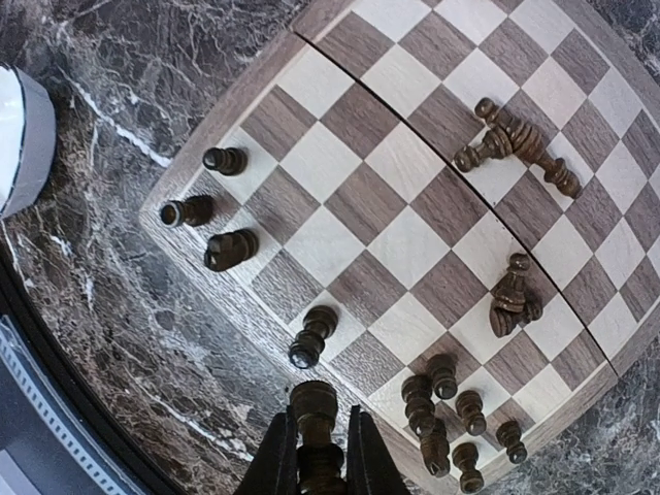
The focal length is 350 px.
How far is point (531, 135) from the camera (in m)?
0.137
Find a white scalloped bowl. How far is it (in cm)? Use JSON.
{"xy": [26, 107], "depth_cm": 18.3}
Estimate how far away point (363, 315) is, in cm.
18.0
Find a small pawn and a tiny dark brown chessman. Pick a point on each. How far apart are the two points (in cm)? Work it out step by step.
Small pawn: pixel (468, 402), depth ≈ 16.8 cm
Tiny dark brown chessman: pixel (228, 250), depth ≈ 15.5 cm
Gap in the image plane ≈ 14.7 cm
Depth gap = 16.8 − 15.5 = 1.3 cm
Distance = √(gap in the image plane² + depth gap²) = √(14.7² + 1.3²) = 14.8 cm
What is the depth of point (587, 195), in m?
0.149
